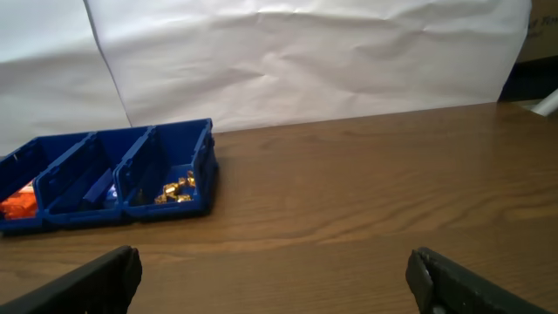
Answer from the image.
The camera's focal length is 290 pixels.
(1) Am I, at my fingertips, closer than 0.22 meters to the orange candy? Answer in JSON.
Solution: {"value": false}
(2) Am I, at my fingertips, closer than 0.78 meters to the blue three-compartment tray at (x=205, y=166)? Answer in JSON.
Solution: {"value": true}
